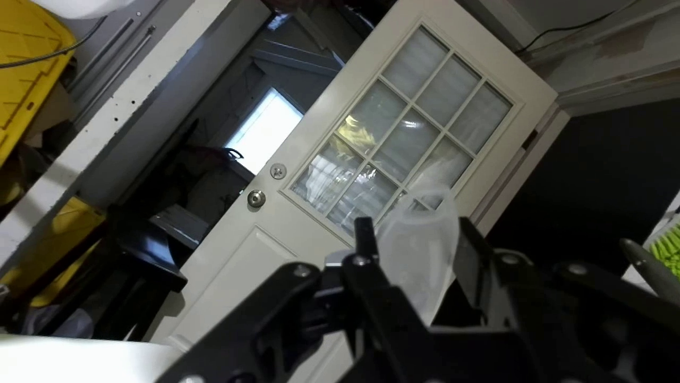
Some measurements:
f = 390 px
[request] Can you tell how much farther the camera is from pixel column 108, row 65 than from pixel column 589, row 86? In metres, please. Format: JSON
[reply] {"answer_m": 0.41}
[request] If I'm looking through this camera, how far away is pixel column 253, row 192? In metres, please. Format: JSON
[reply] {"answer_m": 1.45}
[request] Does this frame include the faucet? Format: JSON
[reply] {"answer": false}
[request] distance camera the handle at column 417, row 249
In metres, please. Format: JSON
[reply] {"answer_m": 0.18}
